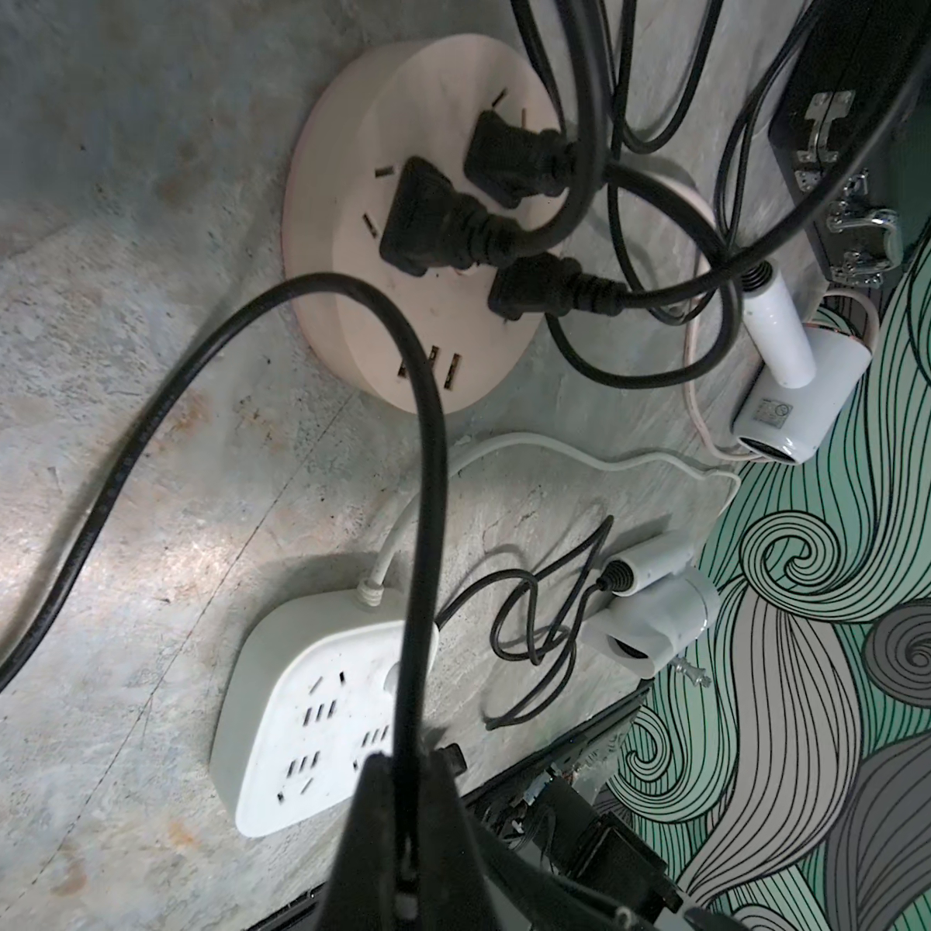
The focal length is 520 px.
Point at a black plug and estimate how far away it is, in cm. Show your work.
Pixel: (541, 285)
Edge pixels: (491, 288), (623, 283)
Size in the image = sqrt((623 - 491)**2 + (288 - 283)**2) = 132 px
Real size ~ 4.5 cm
Distance = focal length * real size / size in the image = 520 * 4.5 / 132 = 17.7 cm
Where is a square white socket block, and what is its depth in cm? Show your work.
Pixel: (309, 703)
Edge pixels: (292, 824), (318, 595)
Size in the image = sqrt((318 - 292)**2 + (824 - 595)**2) = 230 px
Real size ~ 9.9 cm
Distance = focal length * real size / size in the image = 520 * 9.9 / 230 = 22.4 cm
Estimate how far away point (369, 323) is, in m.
0.161
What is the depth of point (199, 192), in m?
0.143
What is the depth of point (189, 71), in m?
0.132
